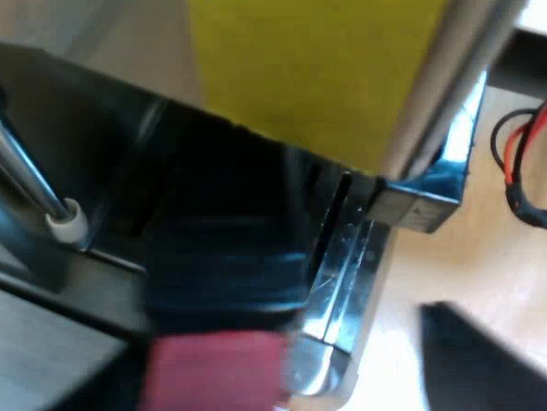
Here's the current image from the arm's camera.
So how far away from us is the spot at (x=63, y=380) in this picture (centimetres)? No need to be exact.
Roughly 23 centimetres
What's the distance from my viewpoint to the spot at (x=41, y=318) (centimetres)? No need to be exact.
Roughly 24 centimetres
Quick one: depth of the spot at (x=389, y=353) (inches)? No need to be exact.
Roughly 11 inches
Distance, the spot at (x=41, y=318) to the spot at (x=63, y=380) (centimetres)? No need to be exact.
Roughly 3 centimetres
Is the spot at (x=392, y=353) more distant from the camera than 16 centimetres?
Yes
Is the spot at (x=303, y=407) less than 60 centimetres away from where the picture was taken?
Yes
